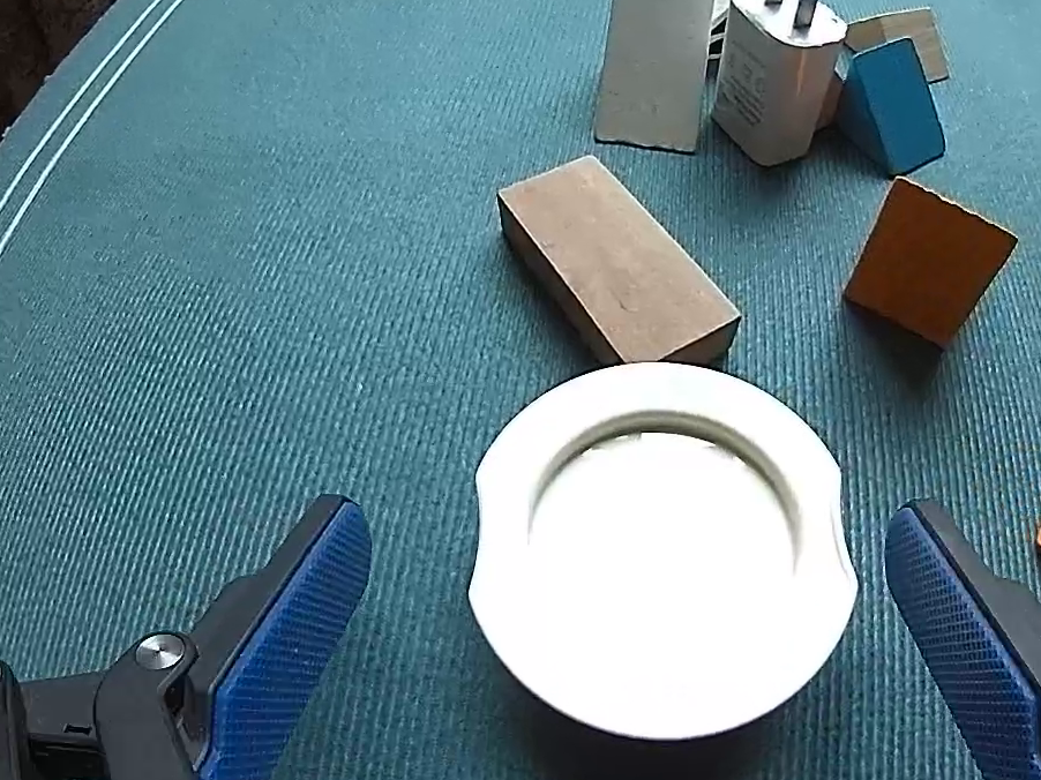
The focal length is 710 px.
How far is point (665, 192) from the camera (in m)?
0.191
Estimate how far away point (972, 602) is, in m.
0.083
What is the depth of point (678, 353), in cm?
14.5
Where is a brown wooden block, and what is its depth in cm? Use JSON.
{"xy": [633, 291], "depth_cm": 15.2}
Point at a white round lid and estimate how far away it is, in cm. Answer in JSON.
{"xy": [665, 572], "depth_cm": 11.2}
